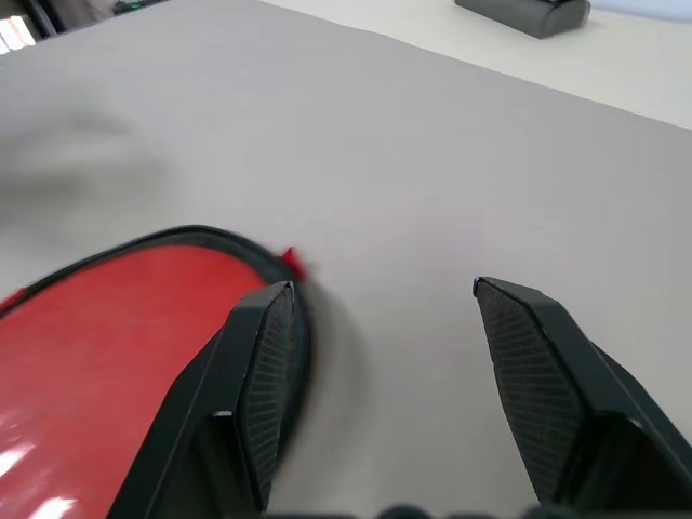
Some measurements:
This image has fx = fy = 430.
- point (534,396)/point (23,457) farther from lens: point (23,457)
- depth of point (334,412) (centimetres): 16.6
- camera range to point (574,422) (centimetres): 6.2
- depth of point (587,439) (centimetres): 6.1
- depth to point (373,337) (centimetres): 18.7
- point (23,457) ↔ point (574,422) distance (centimetres): 19.8
- point (220,404) camera depth (centimetres): 6.0
